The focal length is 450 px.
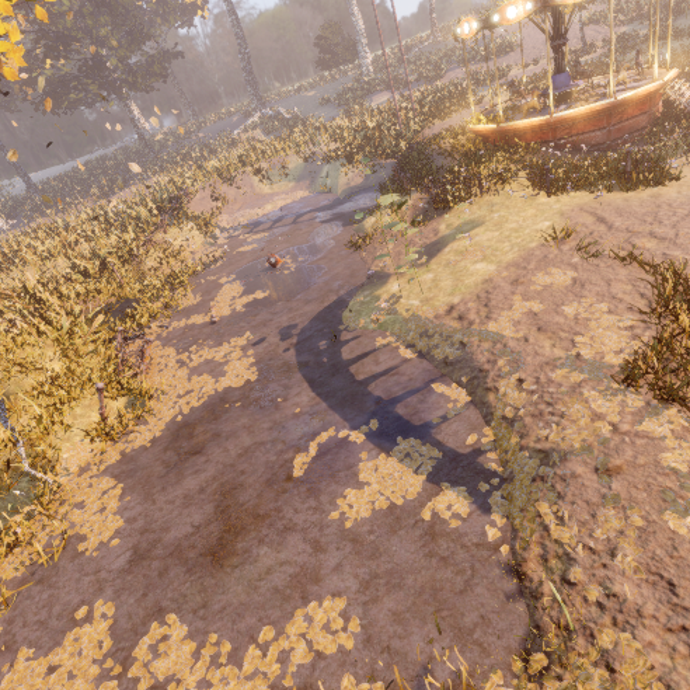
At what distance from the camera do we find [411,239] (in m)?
14.1

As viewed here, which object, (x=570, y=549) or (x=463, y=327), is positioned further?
(x=463, y=327)

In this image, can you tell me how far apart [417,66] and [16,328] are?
4289cm

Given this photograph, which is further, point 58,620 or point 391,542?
point 58,620

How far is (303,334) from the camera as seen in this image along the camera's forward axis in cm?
1128

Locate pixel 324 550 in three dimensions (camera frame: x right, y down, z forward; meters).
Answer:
(-0.26, 2.67, 5.96)

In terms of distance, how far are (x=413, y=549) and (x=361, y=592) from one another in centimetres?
79

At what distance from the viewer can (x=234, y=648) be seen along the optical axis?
5.26 metres

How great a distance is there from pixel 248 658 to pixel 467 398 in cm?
470

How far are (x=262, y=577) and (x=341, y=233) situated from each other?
13782mm

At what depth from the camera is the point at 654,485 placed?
15.6 ft

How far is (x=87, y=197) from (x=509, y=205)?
48039 mm

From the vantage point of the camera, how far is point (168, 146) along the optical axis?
56625 millimetres

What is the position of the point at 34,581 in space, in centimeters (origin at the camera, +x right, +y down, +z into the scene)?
(-472, 358, 709)

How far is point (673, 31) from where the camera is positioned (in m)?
24.9

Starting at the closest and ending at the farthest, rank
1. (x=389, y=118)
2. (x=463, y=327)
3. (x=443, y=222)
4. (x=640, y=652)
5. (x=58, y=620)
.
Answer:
(x=640, y=652), (x=58, y=620), (x=463, y=327), (x=443, y=222), (x=389, y=118)

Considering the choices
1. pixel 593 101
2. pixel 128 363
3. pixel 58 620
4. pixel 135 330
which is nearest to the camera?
pixel 58 620

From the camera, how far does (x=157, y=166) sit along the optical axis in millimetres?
47329

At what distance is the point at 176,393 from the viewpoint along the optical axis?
10.7 m

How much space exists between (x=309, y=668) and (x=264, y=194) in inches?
1055

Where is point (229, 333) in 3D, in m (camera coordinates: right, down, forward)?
(-3.23, -0.36, 12.71)

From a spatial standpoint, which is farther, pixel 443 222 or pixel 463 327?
pixel 443 222

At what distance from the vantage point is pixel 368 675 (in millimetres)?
4610
